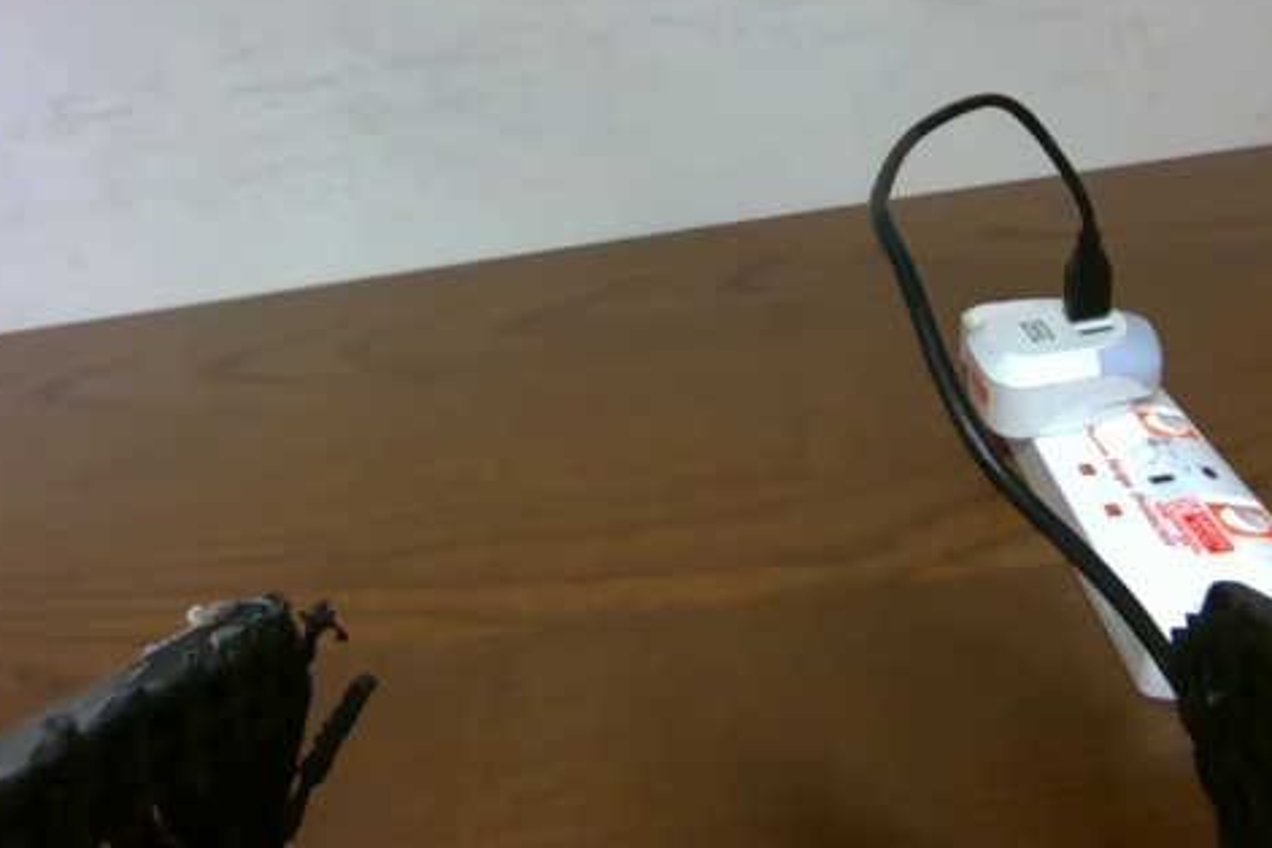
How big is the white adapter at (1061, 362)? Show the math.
Real span ~ 7.2 cm
Edge pixels: (968, 377), (1157, 347)
Apparent span = sqrt((1157 - 968)**2 + (377 - 347)**2) = 191 px
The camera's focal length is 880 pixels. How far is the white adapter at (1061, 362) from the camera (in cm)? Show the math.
Distance = focal length * real span / apparent span = 880 * 7.2 / 191 = 33.2 cm
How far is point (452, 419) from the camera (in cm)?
45.1
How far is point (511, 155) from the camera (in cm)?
57.8
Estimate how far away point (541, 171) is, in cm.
58.4
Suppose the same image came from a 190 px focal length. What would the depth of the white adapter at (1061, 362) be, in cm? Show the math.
Distance = focal length * real span / apparent span = 190 * 7.2 / 191 = 7.2 cm
